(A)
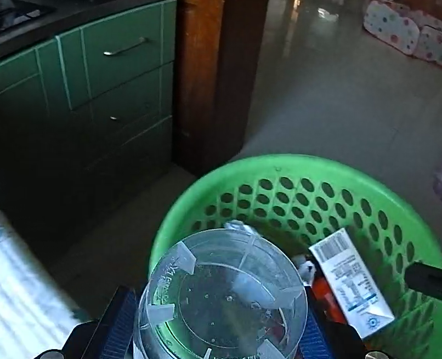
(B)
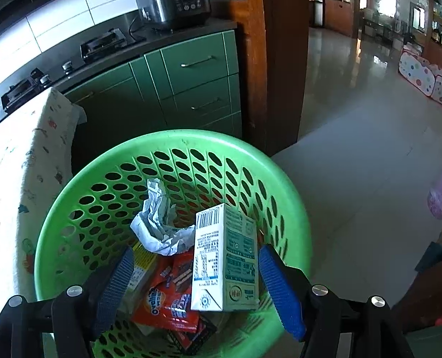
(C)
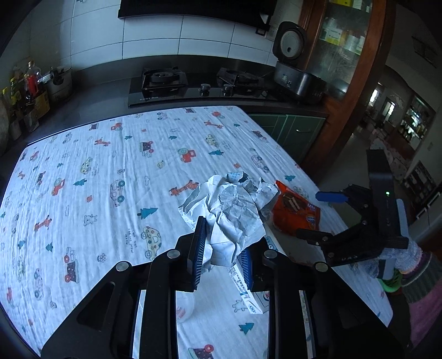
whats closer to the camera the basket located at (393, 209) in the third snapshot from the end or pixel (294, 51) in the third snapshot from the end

basket located at (393, 209) in the third snapshot from the end

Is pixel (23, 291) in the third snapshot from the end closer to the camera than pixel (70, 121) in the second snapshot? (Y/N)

Y

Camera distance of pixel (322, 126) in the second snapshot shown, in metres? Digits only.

1.453

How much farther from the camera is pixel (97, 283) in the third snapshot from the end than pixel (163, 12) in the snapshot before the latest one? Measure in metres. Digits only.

0.358

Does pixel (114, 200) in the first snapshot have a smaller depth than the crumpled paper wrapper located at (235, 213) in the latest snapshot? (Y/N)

N

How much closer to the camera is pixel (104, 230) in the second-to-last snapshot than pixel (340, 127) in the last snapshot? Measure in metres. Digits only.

0.612

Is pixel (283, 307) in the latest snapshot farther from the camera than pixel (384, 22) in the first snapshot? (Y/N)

N

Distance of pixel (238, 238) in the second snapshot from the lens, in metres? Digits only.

0.231

